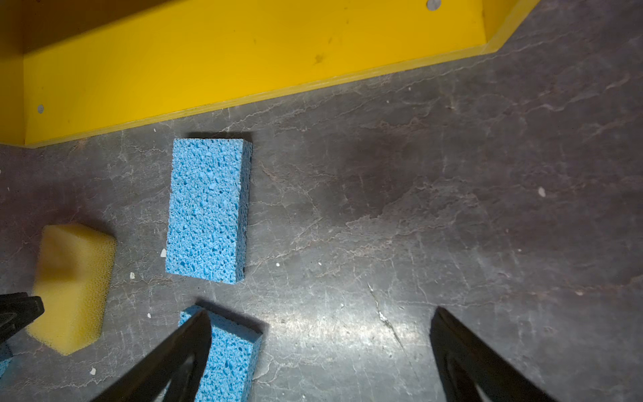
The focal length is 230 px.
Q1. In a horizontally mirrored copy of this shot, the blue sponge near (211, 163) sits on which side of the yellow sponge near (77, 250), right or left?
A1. left

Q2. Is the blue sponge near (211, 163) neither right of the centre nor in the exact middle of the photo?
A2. yes

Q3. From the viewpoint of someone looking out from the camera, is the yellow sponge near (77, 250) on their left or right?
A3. left

